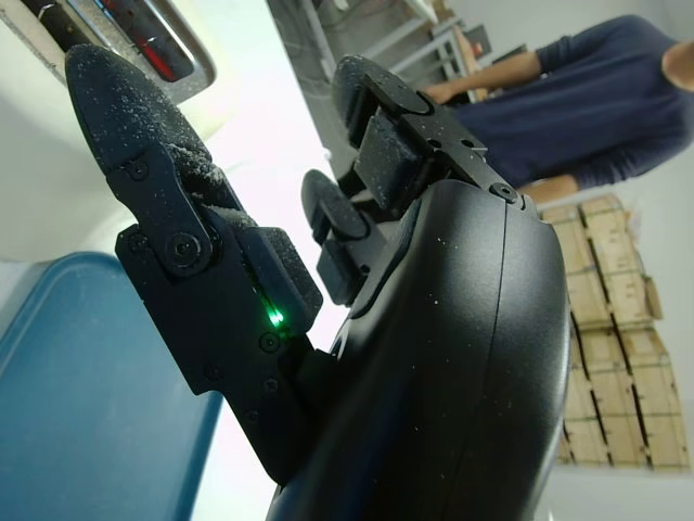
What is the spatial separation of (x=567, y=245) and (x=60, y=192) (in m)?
3.209

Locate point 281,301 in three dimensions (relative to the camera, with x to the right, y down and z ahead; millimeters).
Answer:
(-11, 10, 69)

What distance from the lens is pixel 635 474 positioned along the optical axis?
2.492 metres

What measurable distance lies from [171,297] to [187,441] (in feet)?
0.846

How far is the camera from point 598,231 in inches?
99.68

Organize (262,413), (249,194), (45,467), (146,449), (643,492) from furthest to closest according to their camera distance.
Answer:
(643,492) → (249,194) → (146,449) → (45,467) → (262,413)

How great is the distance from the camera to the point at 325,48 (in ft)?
7.437

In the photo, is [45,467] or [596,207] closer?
[45,467]

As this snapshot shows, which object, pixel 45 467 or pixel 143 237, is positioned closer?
pixel 143 237

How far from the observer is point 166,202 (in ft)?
0.220

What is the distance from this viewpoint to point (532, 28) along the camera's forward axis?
2819mm

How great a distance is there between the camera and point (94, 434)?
0.219 meters

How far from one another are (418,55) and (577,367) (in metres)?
2.904

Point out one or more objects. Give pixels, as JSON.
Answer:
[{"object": "person", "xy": [586, 98]}]

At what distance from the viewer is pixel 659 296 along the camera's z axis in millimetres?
2486

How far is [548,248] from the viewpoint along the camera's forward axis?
2.91 inches

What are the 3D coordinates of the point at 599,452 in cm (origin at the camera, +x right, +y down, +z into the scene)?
(214.2, 160.2, 258.2)
